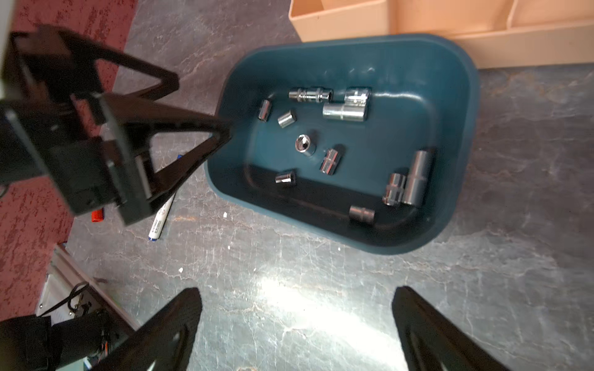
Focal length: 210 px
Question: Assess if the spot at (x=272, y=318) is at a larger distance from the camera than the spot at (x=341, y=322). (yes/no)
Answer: Yes

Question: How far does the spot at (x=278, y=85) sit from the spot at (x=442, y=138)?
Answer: Approx. 202 mm

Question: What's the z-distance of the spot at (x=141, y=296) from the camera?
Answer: Approx. 360 mm

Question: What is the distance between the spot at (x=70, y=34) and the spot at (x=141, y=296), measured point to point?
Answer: Approx. 366 mm

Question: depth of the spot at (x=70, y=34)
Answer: Approx. 151 mm

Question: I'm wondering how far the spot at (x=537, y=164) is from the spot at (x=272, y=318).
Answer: Approx. 292 mm

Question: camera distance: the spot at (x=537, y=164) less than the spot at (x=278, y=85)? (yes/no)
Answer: Yes

